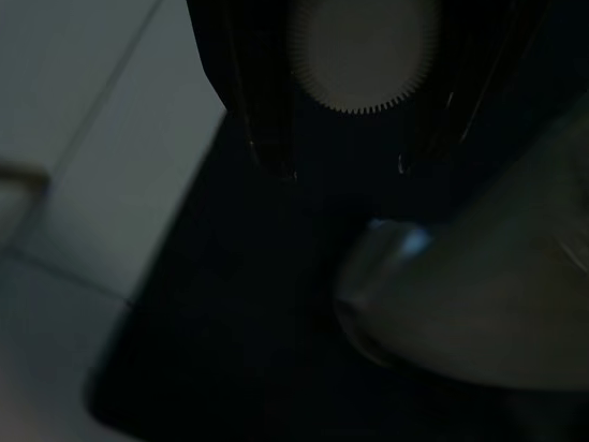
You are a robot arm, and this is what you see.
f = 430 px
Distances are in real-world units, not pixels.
range pixel (x=417, y=159) to pixel (x=163, y=239) = 565mm
less depth (pixel (x=327, y=26) vs pixel (x=107, y=86)) = Pixel (x=327, y=26)
pixel (x=417, y=159) depth estimate = 94mm
Euclidean pixel (x=327, y=26)–pixel (x=334, y=34) = 2mm
